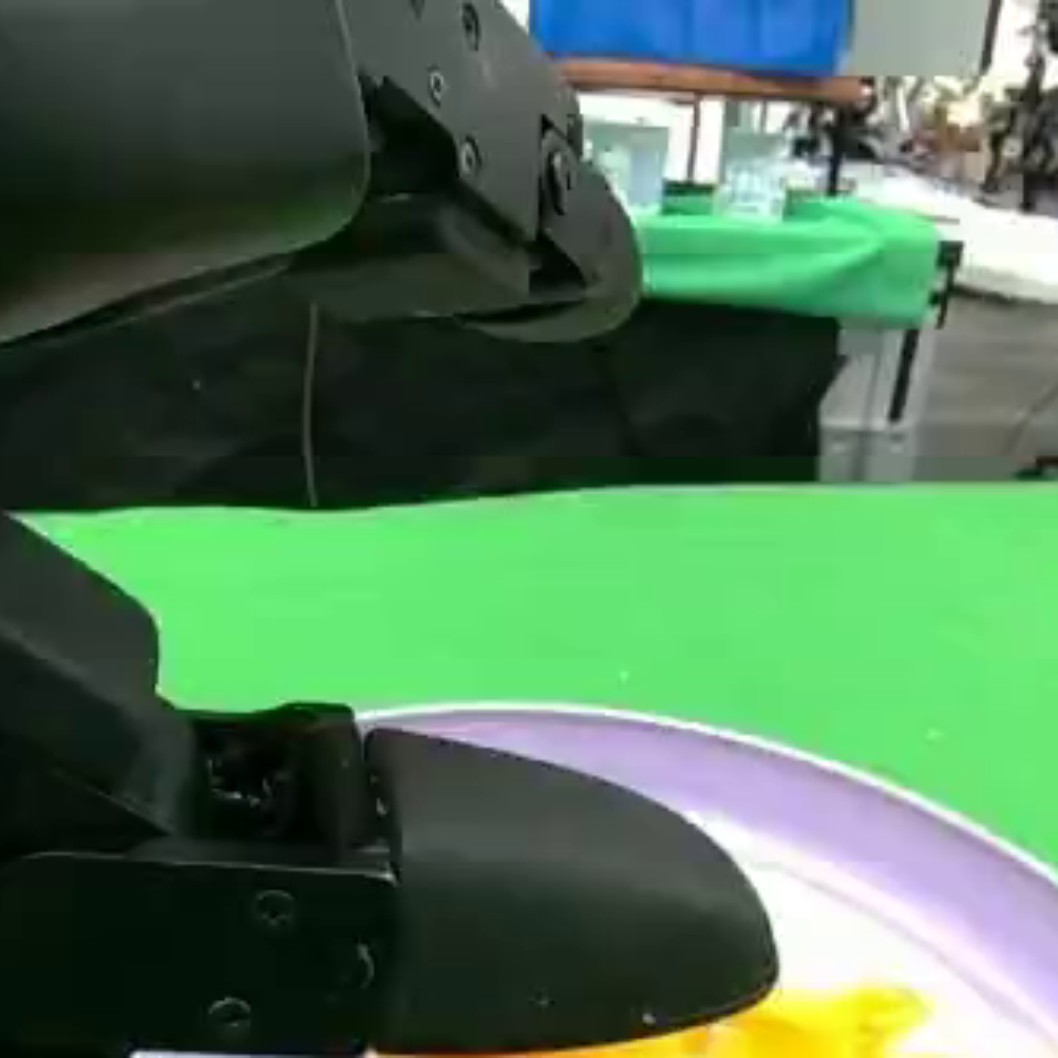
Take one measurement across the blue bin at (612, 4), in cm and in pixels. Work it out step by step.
Actual span ≈ 23.3 cm
Edge pixels: (534, 3), (850, 21)
Span in pixels = √((850 - 534)² + (21 - 3)²) = 317 px
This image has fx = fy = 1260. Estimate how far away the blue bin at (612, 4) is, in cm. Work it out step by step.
Depth = focal length · actual span / span in pixels = 1260 · 23.3 / 317 = 92.6 cm
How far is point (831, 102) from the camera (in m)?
0.94
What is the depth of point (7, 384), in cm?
79.4
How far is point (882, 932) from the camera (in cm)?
22.4
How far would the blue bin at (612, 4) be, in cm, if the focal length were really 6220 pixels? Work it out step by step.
Depth = focal length · actual span / span in pixels = 6220 · 23.3 / 317 = 457.2 cm
